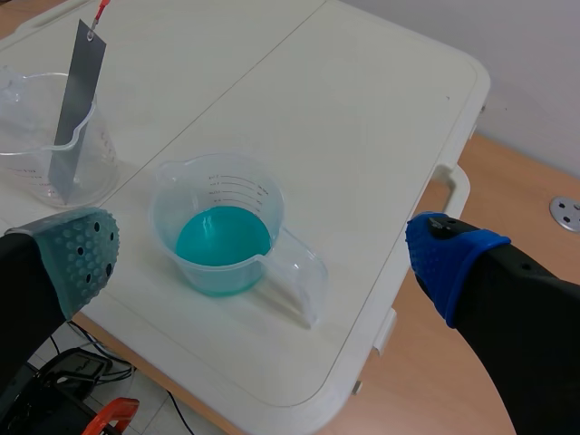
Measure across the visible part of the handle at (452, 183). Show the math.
Real size ≈ 5.6 cm
Endpoints: (447, 167), (461, 211)
Size in the image = √((461 - 447)² + (211 - 167)²) = 46 px
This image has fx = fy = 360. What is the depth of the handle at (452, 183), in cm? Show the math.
Depth = focal length × real size / size in the image = 360 × 5.6 / 46 = 43.8 cm
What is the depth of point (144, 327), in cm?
28.8
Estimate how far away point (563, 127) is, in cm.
62.7
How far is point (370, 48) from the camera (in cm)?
51.0
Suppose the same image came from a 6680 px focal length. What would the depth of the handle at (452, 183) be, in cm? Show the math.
Depth = focal length × real size / size in the image = 6680 × 5.6 / 46 = 813.2 cm
